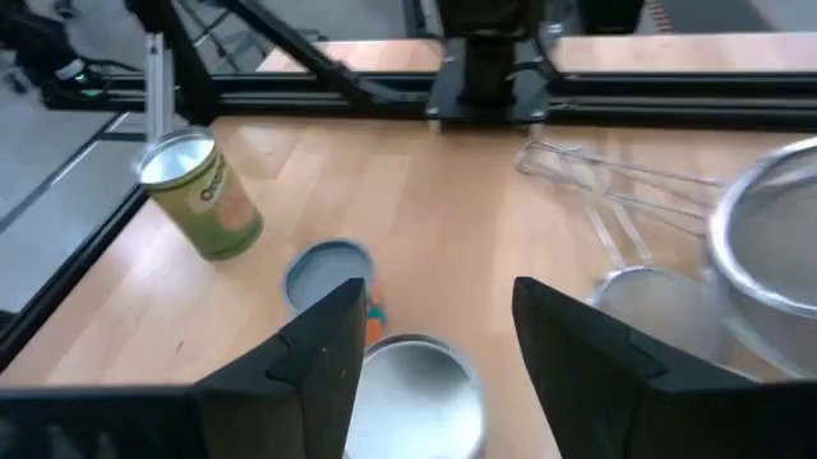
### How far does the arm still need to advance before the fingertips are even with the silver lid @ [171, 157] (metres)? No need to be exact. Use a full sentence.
The gripper's remaining advance to be level with the silver lid @ [171, 157] is 0.23m.

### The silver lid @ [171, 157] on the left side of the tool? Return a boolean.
true

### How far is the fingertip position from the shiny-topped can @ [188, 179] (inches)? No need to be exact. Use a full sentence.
From the end effector fingertips to the shiny-topped can @ [188, 179] it is 11in.

